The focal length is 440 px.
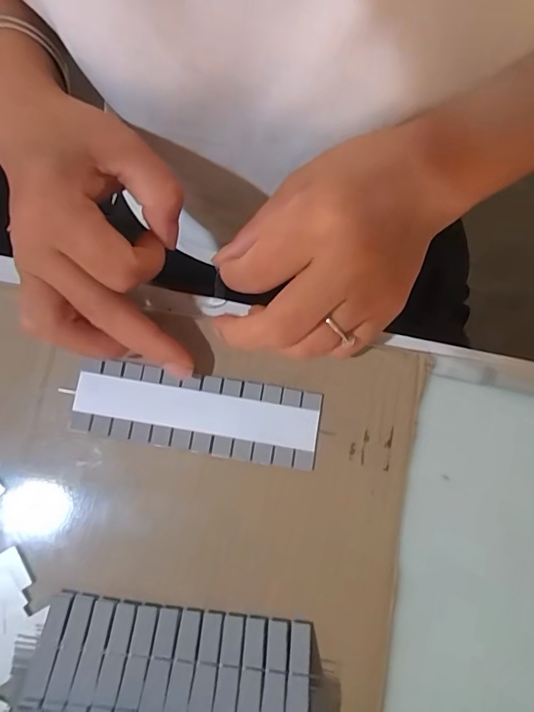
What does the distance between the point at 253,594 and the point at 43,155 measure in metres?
0.222

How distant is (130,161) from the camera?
199mm

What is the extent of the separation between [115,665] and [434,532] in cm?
18.8

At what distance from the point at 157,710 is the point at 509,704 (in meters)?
0.184

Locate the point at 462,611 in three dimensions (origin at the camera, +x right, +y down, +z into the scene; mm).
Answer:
(113, 148, 254)

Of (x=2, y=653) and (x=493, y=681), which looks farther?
(x=493, y=681)

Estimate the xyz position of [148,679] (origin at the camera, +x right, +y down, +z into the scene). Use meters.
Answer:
(-0.054, 0.147, 0.199)

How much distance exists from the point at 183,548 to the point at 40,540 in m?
0.072

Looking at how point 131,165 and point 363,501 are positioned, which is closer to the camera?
point 131,165

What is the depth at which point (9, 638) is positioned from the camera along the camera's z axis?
0.213 metres

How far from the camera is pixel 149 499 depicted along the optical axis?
0.226m

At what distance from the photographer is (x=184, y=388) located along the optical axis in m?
0.229

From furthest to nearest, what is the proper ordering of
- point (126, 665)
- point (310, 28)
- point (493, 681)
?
point (493, 681) > point (126, 665) > point (310, 28)

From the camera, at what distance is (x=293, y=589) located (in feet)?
0.706

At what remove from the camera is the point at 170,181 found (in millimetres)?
205

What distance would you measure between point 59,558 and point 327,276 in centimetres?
19.1

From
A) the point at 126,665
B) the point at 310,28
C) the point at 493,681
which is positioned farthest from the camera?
the point at 493,681

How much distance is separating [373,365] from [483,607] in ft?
0.511

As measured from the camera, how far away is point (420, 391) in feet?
0.750

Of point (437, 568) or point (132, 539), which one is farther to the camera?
point (437, 568)

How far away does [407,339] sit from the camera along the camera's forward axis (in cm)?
23.9

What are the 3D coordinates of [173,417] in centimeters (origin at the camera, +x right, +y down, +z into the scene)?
(-4.8, 3.2, 22.6)

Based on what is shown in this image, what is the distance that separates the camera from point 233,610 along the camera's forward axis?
0.214 metres
